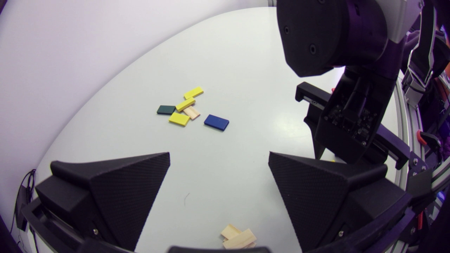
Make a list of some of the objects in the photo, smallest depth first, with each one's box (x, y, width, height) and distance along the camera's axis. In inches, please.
- light wooden block: [223, 229, 33, 20], 6.0 in
- light wooden block: [221, 224, 21, 16], 6.5 in
- blue block: [204, 115, 25, 16], 11.1 in
- yellow block: [169, 112, 21, 14], 12.0 in
- light wooden block: [183, 106, 17, 14], 12.5 in
- yellow block: [176, 97, 19, 15], 12.9 in
- dark green block: [157, 105, 18, 10], 13.1 in
- yellow block: [184, 86, 20, 13], 13.8 in

